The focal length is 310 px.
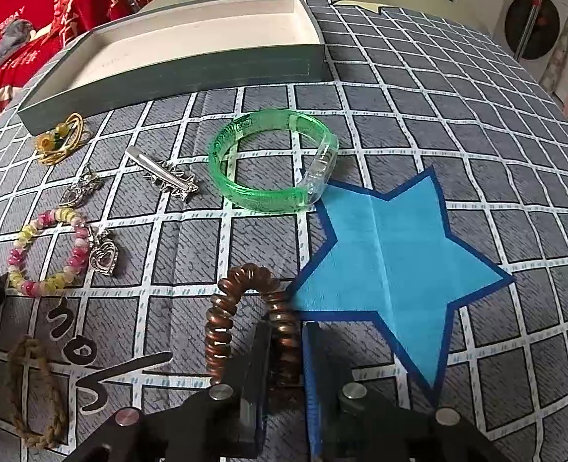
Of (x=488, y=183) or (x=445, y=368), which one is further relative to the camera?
(x=488, y=183)

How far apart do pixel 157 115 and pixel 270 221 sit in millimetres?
137

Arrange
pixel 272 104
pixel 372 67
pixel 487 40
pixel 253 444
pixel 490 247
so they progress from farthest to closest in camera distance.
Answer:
pixel 487 40 > pixel 372 67 > pixel 272 104 > pixel 490 247 > pixel 253 444

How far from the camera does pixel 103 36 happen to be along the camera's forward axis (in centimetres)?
31.6

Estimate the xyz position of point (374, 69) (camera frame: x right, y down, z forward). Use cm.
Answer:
(8.3, -15.2, 24.8)

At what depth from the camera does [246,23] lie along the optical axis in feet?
1.036

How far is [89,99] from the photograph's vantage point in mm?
208

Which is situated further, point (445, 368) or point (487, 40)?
point (487, 40)

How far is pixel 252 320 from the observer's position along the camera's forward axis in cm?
13.0

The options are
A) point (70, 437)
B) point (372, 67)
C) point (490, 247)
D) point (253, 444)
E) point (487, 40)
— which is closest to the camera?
point (253, 444)

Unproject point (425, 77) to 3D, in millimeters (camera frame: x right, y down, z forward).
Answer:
(135, -152, 247)

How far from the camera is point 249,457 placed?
5.7 centimetres

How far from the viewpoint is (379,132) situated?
0.642 feet

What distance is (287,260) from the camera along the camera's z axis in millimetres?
146

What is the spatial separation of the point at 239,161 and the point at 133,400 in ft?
0.471

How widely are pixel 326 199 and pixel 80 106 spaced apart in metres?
0.230

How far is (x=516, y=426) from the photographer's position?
9.4 cm

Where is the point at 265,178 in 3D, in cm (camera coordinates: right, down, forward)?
(-1.0, -3.0, 17.4)

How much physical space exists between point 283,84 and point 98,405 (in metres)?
0.251

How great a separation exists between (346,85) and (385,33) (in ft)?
0.560

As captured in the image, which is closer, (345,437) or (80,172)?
(345,437)

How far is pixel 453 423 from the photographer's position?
2.11 inches

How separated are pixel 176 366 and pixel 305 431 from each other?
62 millimetres
